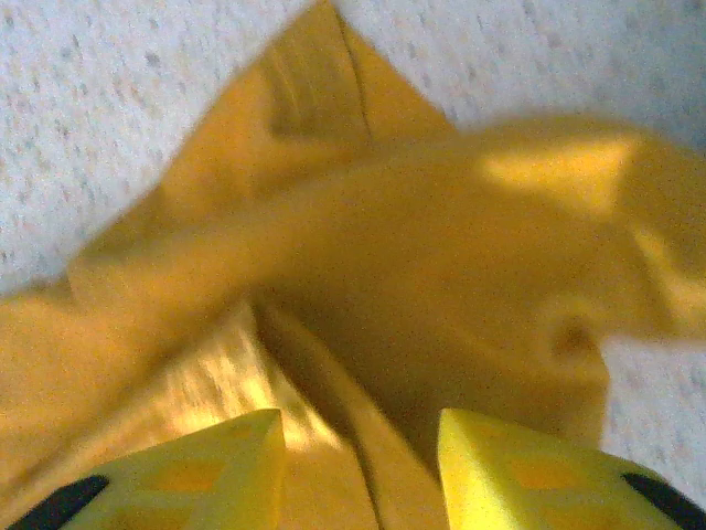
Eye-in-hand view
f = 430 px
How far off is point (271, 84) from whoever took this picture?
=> Roughly 12.2 cm.
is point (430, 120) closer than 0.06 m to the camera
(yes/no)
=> no
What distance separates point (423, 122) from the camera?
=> 12.0 cm, roughly.
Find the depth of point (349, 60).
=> 12.0 cm.
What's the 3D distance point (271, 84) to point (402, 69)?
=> Approximately 3.7 cm.
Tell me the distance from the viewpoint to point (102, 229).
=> Somewhere near 13.8 cm.
